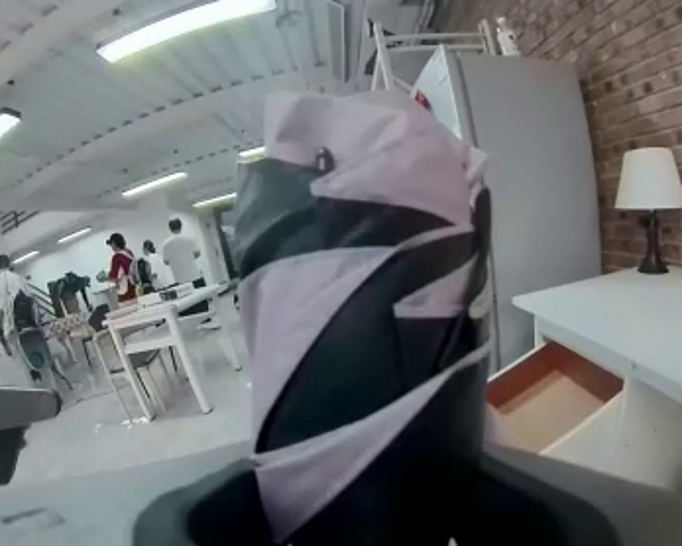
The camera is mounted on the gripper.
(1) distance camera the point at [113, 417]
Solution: about 211.6 cm
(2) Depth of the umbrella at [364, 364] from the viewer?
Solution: about 6.6 cm
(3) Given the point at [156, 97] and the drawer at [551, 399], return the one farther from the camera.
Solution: the point at [156, 97]
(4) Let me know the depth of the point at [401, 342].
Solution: about 6.6 cm
